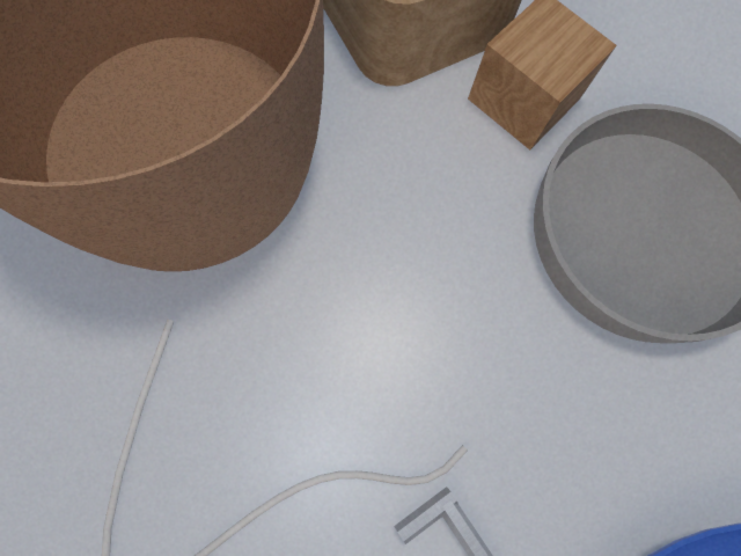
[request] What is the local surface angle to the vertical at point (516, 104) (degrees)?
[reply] 0°
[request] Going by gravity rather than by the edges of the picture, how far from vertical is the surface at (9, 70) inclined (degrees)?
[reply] 7°
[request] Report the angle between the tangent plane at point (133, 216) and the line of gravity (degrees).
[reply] 1°
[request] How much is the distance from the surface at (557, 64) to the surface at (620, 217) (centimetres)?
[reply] 8.8 cm
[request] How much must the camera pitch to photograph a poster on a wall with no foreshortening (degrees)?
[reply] 73°
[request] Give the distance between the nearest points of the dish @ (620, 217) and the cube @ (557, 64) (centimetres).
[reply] 1.2 cm
